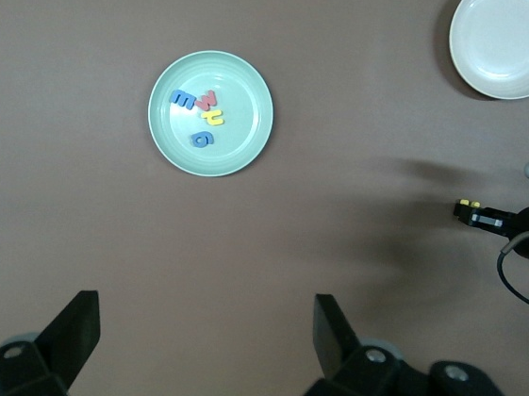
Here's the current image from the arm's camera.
Q: Can I get the width of the green plate at pixel (251, 146)? Answer in cm. Just the number.
A: 20
